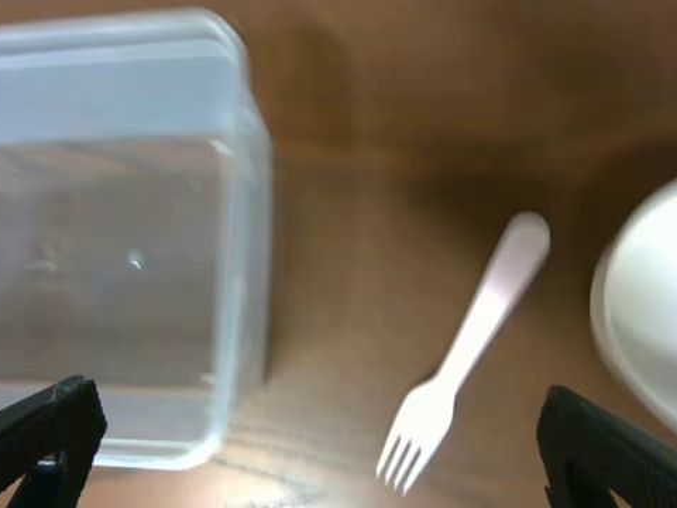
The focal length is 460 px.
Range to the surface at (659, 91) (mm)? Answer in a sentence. Measured from the camera, the surface at (659, 91) is 261 millimeters away.
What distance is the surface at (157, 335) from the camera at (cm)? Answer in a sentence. In this image, the depth of the surface at (157, 335) is roughly 27.1 centimeters.
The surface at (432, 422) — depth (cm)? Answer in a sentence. The z-distance from the camera to the surface at (432, 422) is 24.5 centimeters.
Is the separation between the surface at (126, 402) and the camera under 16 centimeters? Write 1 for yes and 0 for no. 0
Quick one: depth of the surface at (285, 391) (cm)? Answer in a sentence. The depth of the surface at (285, 391) is 25.9 centimeters.
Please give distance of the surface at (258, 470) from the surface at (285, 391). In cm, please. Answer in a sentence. The direct distance between the surface at (258, 470) and the surface at (285, 391) works out to 4.6 centimeters.
